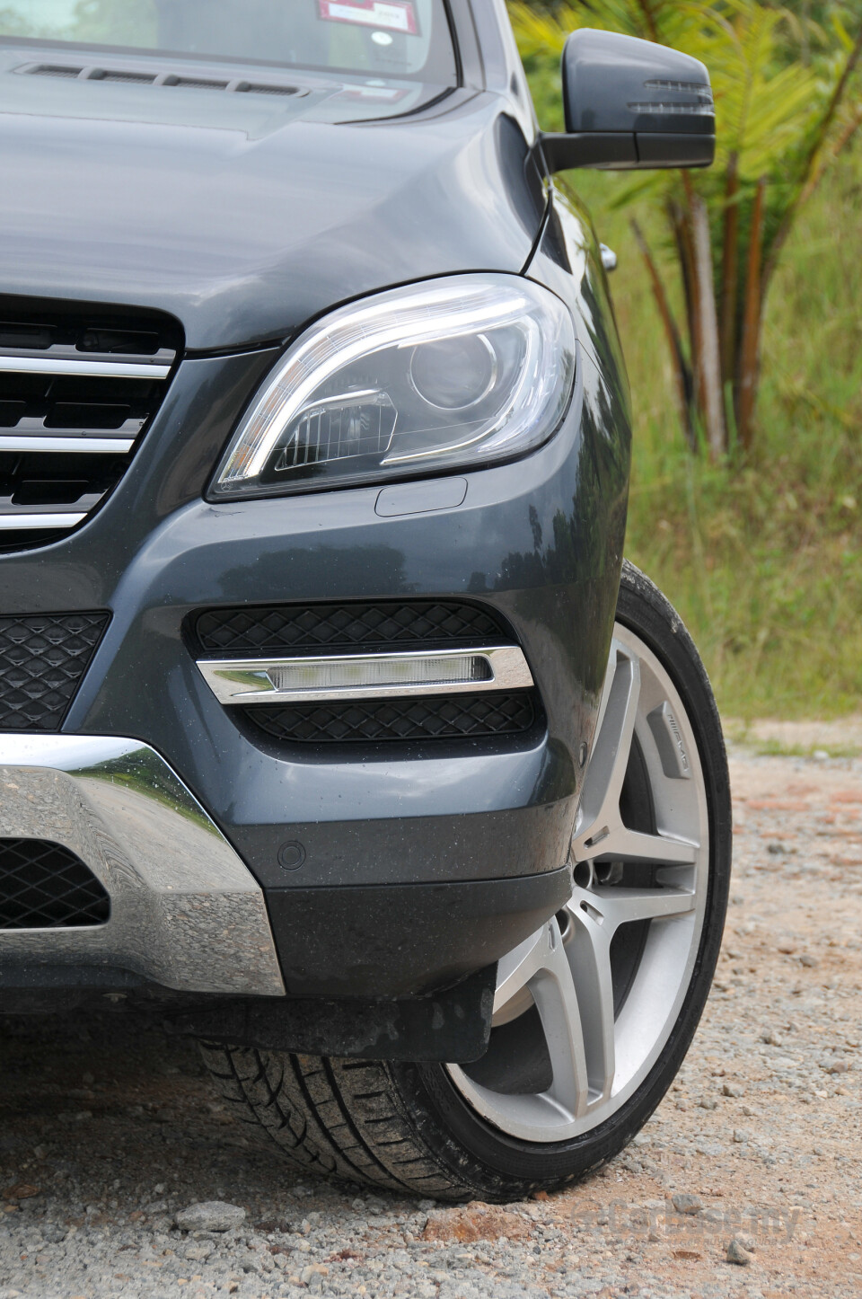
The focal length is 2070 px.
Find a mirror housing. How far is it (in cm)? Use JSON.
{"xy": [631, 105], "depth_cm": 286.3}
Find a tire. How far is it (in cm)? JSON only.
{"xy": [585, 947], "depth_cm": 279.3}
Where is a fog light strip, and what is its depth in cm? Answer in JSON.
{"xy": [366, 675], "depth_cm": 228.4}
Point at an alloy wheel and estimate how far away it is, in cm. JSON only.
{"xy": [608, 923], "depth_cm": 283.4}
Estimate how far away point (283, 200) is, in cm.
235.7
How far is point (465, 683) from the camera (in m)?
2.303
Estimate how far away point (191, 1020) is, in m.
2.450
